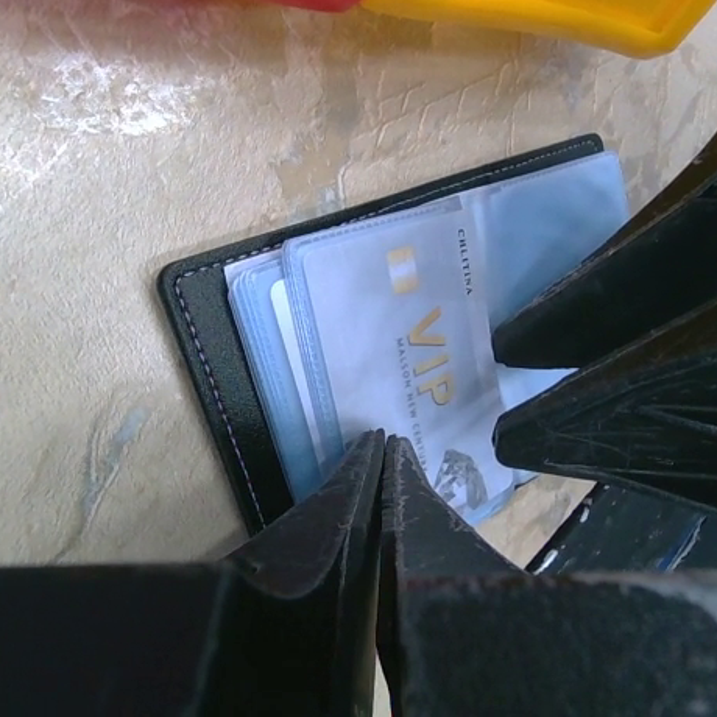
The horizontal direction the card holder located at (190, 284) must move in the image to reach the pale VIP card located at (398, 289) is right.
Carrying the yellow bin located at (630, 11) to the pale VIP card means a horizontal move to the left in the frame.
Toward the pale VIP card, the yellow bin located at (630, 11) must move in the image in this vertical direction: down.
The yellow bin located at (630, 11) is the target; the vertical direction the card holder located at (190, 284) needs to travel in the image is up.
